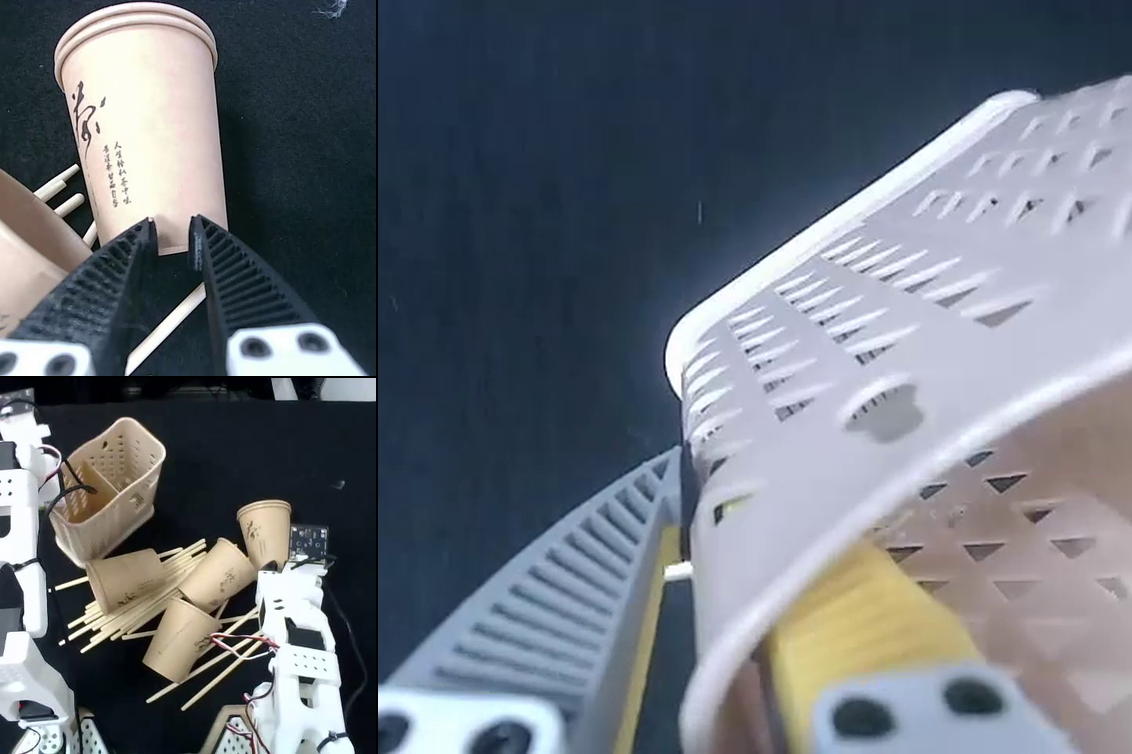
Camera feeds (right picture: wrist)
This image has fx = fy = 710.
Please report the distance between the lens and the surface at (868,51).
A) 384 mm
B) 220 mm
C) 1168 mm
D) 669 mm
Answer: B)
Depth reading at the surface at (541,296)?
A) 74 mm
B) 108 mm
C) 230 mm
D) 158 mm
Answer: C)
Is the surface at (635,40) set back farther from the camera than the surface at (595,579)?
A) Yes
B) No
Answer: A)
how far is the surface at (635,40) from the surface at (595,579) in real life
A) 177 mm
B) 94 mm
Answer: A)
